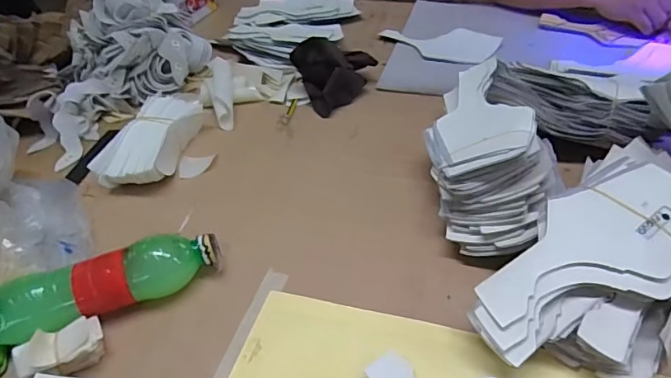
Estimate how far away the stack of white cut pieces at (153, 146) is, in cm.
62.6
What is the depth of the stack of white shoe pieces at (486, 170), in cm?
51.3
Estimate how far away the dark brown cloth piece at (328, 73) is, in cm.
68.5
